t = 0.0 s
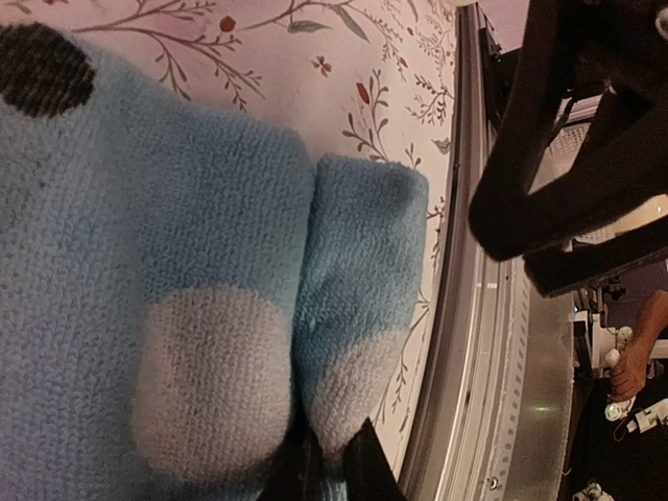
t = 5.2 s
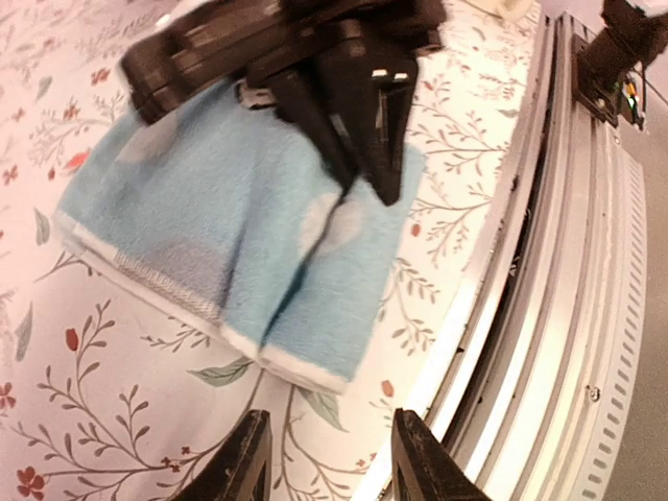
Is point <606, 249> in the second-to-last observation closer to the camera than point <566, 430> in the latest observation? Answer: Yes.
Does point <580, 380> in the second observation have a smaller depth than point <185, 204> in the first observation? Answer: No.
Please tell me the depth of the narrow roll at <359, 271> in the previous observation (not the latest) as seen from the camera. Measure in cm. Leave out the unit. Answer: 8.7
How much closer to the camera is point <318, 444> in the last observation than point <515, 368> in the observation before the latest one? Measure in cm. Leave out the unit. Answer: 9.8
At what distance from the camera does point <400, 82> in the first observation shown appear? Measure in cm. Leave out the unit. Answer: 17.9
